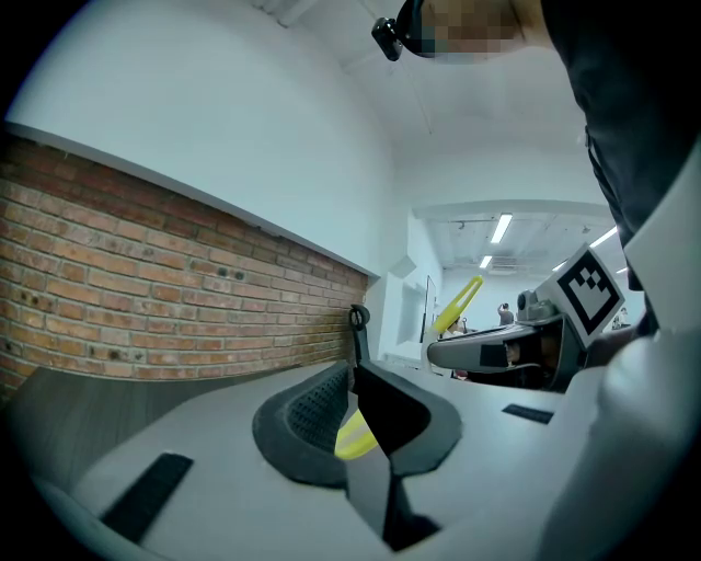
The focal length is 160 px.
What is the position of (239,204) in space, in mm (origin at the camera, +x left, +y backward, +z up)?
(395, -480, 260)

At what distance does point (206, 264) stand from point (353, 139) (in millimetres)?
1235

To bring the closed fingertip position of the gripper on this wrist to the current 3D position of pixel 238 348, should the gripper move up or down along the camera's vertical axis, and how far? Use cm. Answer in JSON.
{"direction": "down", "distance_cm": 25.0}

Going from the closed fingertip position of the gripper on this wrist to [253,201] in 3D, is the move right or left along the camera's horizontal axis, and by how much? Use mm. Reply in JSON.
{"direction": "left", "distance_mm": 372}

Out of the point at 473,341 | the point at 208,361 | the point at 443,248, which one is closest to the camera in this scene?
the point at 473,341

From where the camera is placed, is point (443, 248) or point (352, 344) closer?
point (352, 344)

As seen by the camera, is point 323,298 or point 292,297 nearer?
point 292,297

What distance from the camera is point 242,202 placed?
19.23 inches

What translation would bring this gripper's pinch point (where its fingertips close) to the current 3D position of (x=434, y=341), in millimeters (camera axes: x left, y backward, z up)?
(-81, -54, -15)

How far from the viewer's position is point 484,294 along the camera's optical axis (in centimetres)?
428.5

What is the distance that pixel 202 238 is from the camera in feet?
1.577

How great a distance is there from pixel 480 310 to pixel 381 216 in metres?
4.878

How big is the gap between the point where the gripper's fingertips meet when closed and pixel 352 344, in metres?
1.319

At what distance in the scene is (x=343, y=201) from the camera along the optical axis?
3.126ft

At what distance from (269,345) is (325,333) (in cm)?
40.6

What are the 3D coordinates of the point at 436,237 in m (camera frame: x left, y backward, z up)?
(-1.976, -3.590, 0.986)

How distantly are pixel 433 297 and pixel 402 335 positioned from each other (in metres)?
1.136

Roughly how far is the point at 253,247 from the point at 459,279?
5506 millimetres

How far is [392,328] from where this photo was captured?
152.0 centimetres

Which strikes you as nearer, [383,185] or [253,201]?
[253,201]

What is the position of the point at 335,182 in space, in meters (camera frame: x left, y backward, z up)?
(0.100, -0.888, 0.569)

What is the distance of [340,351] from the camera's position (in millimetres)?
1194

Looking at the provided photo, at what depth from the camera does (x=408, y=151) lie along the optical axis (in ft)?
5.256

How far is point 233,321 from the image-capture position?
0.592 meters

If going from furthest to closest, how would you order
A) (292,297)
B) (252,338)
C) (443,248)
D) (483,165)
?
1. (443,248)
2. (483,165)
3. (292,297)
4. (252,338)

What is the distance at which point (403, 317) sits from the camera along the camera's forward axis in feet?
6.662

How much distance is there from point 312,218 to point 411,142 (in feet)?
5.979
